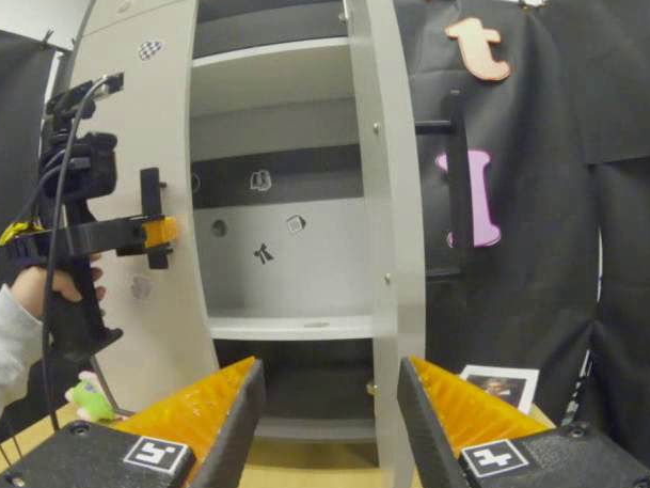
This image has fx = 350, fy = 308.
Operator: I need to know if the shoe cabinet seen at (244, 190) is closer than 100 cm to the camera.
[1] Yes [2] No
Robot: 1
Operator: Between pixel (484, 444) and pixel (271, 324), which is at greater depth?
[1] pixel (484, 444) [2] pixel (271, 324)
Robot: 2
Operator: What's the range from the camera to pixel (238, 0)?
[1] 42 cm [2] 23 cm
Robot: 1
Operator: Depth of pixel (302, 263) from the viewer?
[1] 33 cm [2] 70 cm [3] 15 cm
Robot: 2
